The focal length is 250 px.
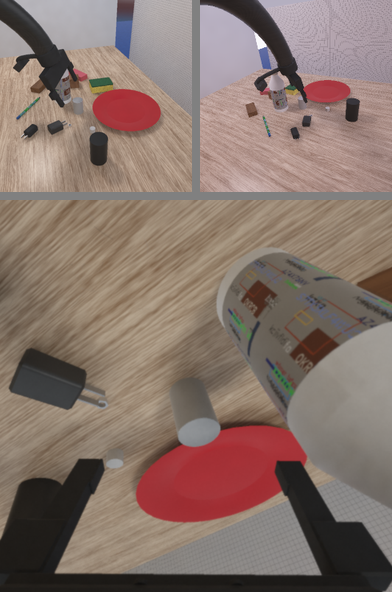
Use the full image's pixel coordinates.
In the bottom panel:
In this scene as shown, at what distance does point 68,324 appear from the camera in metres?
0.172

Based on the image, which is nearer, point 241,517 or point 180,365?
point 180,365

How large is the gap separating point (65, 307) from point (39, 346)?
0.123 feet

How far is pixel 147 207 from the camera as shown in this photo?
140mm

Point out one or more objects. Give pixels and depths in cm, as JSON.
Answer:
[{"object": "charger", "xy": [51, 380], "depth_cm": 17.2}, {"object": "cylinder", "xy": [193, 413], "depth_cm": 19.3}, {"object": "cap", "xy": [114, 458], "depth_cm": 26.1}, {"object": "bottle", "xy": [321, 364], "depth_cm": 9.1}, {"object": "nut", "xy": [102, 401], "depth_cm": 21.7}, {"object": "plate", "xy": [217, 475], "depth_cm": 35.1}]

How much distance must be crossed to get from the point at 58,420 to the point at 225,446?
0.188 meters

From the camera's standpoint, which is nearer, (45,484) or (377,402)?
(377,402)

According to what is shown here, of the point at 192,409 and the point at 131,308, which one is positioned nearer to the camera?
the point at 131,308

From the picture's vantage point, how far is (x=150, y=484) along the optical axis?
0.311 metres

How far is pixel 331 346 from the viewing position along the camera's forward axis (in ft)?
0.297

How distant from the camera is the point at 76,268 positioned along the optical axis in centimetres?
15.1

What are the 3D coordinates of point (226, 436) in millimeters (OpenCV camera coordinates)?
(34, 46, 276)

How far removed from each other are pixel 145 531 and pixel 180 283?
0.431 metres

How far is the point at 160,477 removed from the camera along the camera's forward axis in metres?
0.310

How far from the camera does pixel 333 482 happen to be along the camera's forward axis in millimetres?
582

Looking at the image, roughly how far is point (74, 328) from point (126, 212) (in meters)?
0.082

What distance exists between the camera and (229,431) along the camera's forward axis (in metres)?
0.268

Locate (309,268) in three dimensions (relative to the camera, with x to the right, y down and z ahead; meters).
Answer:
(0.060, -0.067, 0.131)
